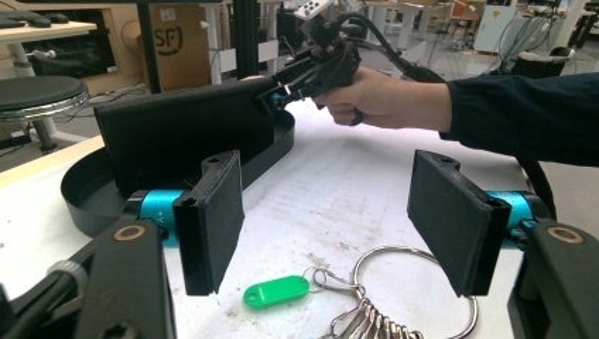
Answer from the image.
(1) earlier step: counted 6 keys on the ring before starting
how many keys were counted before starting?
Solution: 6 keys
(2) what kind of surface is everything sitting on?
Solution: it's a white tabletop with some scuffs and dirt marks on it.
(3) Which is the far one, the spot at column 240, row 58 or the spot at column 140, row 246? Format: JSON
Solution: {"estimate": "spot at column 240, row 58"}
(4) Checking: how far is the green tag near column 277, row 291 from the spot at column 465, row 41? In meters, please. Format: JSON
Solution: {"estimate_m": 4.668}
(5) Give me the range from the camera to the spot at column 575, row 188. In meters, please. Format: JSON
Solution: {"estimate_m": 1.584}
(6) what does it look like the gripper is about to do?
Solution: it looks like it's lining up to grab the bunch of keys with the green tag.
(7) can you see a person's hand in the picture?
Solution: yes, a hand is reaching in from the right.
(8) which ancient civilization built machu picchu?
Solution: the inca
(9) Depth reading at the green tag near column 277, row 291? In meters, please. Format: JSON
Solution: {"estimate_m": 0.219}
